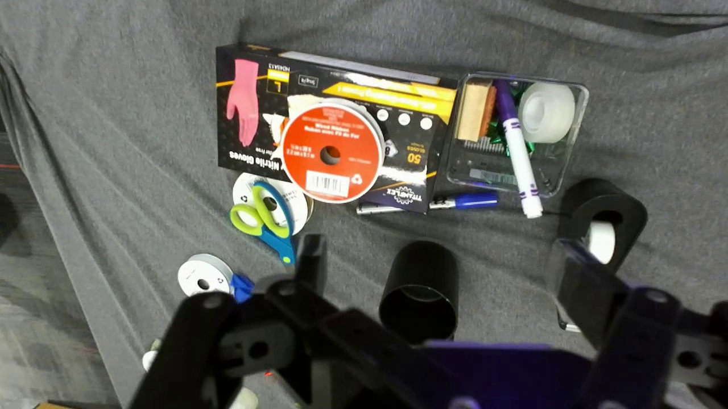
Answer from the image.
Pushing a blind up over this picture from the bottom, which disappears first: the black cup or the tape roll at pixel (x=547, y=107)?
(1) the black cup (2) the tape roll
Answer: (1) the black cup
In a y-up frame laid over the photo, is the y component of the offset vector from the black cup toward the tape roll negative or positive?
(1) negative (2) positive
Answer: (2) positive
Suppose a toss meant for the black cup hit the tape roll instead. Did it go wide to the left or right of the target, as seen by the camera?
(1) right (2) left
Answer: (1) right
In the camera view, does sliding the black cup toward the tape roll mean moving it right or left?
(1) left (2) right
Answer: (2) right
